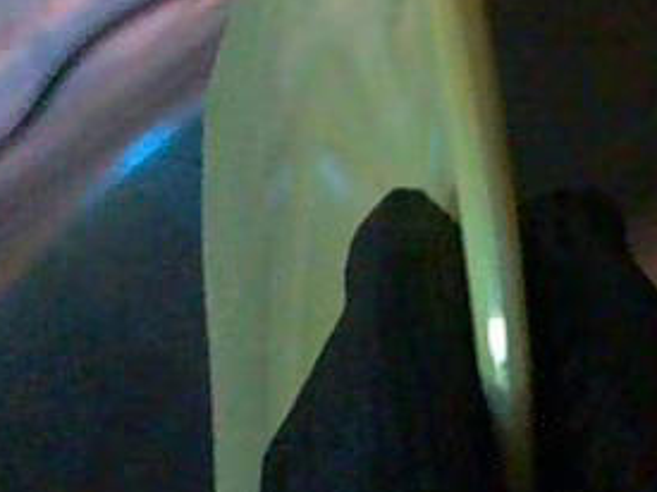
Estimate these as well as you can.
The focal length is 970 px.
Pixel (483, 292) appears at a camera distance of 0.073 m.
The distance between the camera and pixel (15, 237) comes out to 0.373 m.
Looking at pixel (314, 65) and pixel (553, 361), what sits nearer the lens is pixel (553, 361).
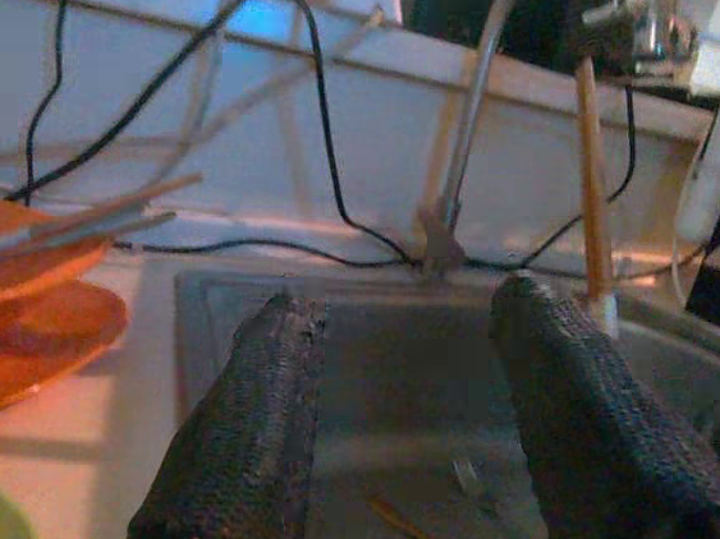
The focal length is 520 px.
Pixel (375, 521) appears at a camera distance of 0.455 m.
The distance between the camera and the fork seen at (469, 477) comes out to 0.526 m.
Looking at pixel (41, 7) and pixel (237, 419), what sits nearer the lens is pixel (237, 419).
